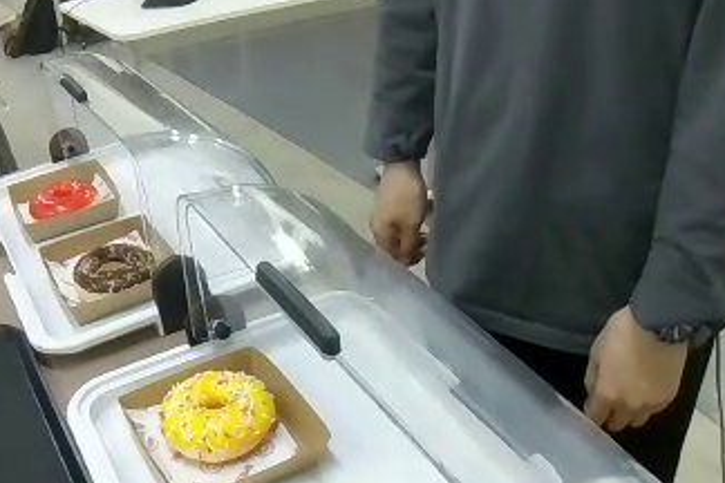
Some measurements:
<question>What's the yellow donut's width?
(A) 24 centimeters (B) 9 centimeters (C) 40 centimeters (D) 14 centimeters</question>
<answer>B</answer>
